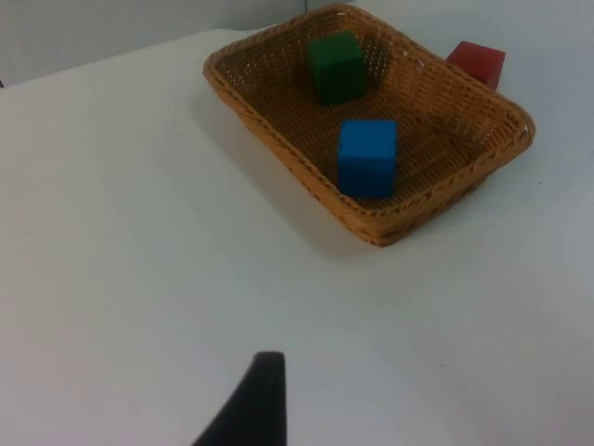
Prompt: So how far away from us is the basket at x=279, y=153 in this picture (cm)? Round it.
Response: 50

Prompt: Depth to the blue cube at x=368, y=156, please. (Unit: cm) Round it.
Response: 48

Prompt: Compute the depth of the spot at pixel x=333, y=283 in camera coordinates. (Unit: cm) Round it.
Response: 48

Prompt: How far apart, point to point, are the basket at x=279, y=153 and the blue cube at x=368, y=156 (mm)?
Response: 78

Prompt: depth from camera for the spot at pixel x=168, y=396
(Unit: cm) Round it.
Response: 42

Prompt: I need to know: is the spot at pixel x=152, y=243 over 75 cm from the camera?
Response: no

